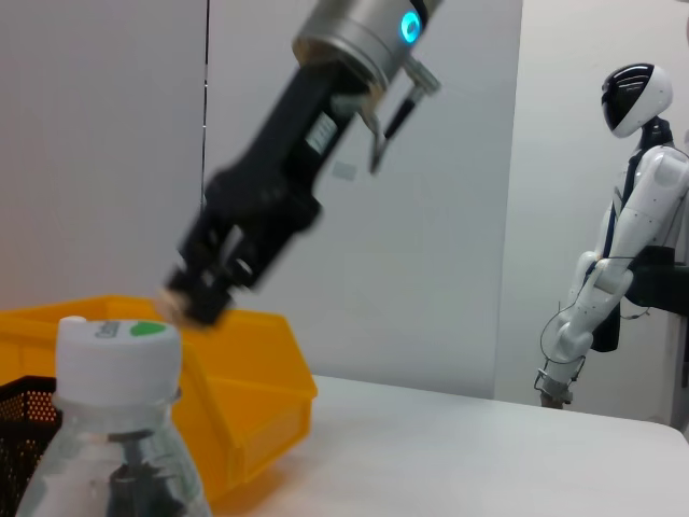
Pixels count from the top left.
Estimate how far the spot at pixel column 15, row 94 lies from the spot at pixel column 88, row 285 in the physical scene. A rough figure will do.
Answer: Roughly 279 millimetres in a straight line.
The spot at pixel column 682, row 332 from the spot at pixel column 191, row 64, distance? A rough figure will do.
Answer: Estimated: 1675 millimetres.
Measure the straight-line distance from the spot at pixel column 587, row 429 to the spot at pixel column 196, row 87. A rough figure will do.
Answer: 613 millimetres
Compute the depth difference, the spot at pixel column 88, row 285 minus the spot at pixel column 587, row 429. A rough figure will do.
Answer: That's about 218 millimetres.
I'm trying to tell which is farther from the camera, the spot at pixel column 682, row 332 or the spot at pixel column 191, row 64.
Answer: the spot at pixel column 682, row 332
